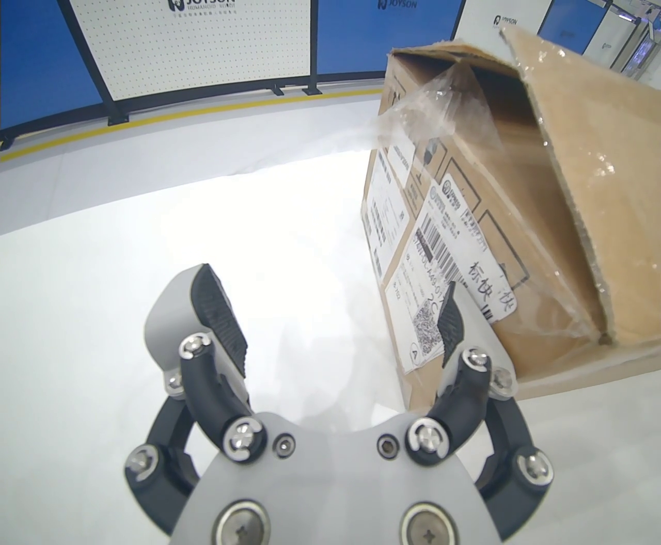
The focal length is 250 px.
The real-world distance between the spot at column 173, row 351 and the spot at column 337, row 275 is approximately 0.18 m.
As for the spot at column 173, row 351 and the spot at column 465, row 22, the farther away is the spot at column 465, row 22.
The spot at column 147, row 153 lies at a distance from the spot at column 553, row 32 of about 4.66 m.
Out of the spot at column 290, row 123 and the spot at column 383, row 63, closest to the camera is the spot at column 290, row 123.
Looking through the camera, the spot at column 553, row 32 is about 2.63 m away.
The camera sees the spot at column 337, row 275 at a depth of 0.26 m.
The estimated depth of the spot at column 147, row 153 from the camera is 1.41 m.
